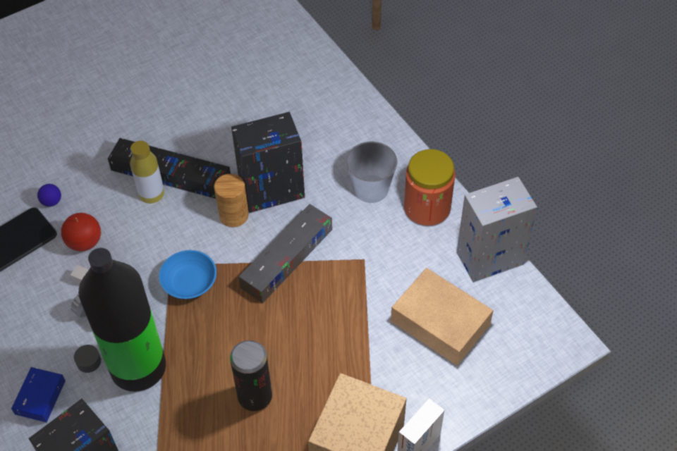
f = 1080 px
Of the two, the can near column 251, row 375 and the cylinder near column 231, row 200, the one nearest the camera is the can.
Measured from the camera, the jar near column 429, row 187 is 1.75 m away.
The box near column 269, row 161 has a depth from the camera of 1.76 m.
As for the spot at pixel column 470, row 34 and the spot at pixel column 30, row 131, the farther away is the spot at pixel column 470, row 34.
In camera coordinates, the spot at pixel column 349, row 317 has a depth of 1.73 m.
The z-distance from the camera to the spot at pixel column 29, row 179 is 1.90 m.
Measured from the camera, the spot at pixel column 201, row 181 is 1.85 m away.
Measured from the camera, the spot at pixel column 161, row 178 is 1.85 m away.
